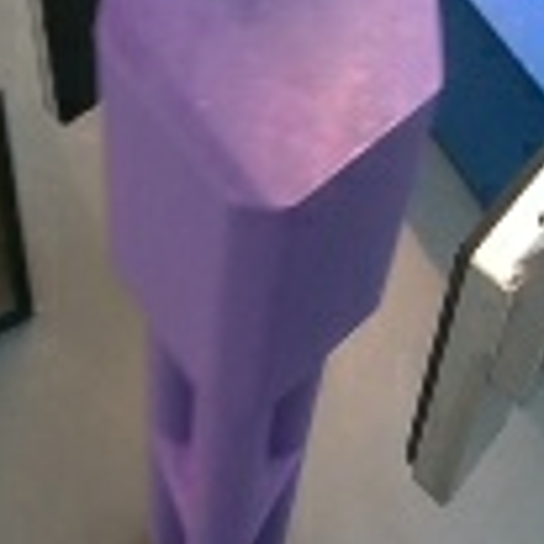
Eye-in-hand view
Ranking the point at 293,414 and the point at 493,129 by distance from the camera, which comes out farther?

The point at 493,129

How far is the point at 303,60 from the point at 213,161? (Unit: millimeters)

20mm

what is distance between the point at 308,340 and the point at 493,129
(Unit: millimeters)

195mm

